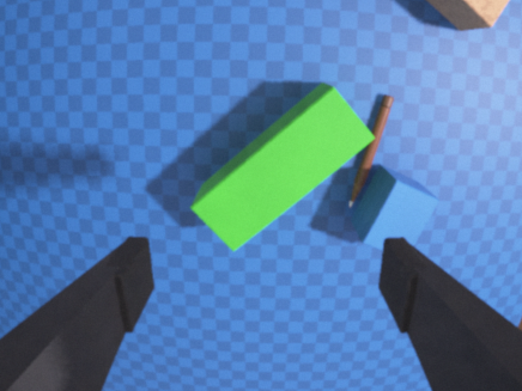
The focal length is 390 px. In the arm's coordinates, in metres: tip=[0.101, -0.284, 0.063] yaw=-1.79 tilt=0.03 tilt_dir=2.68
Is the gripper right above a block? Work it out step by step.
Block: pixel (280, 166)
Going straight down, the gripper lands at: (268, 168)
Gap right in the picture ~ 0.008 m
Gap up in the picture ~ 0.002 m
Picture right, in the arm's axes = (cos(yaw), sin(yaw)) = (cos(-1.79), sin(-1.79)) = (-0.217, -0.976)
Picture up, in the arm's axes = (-sin(yaw), cos(yaw)) = (0.976, -0.217)
Move = gap right * picture right + gap up * picture up = 0.008 * (-0.217, -0.976) + 0.002 * (0.976, -0.217) = (0.000, -0.008) m
Goal = tip + move = (0.101, -0.284) + (0.000, -0.008) = (0.101, -0.292) m
Distance to move = sqrt(0.000**2 + (-0.008)**2) = 0.008 m
Lined up (within 0.02 m)? 0.008 < 0.02, so yes
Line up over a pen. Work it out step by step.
Pen: pixel (373, 146)
Going straight down, the gripper lands at: (268, 168)
Gap right in the picture ~ 0.074 m
Gap up in the picture ~ 0.005 m
Picture right, in the arm's axes = (cos(yaw), sin(yaw)) = (cos(-1.79), sin(-1.79)) = (-0.217, -0.976)
Picture up, in the arm's axes = (-sin(yaw), cos(yaw)) = (0.976, -0.217)
Move = gap right * picture right + gap up * picture up = 0.074 * (-0.217, -0.976) + 0.005 * (0.976, -0.217) = (-0.011, -0.073) m
Goal = tip + move = (0.101, -0.284) + (-0.011, -0.073) = (0.090, -0.357) m
Distance to move = sqrt((-0.011)**2 + (-0.073)**2) = 0.074 m
Lined up before the move (within 0.02 m)? 0.074 >= 0.02, so no
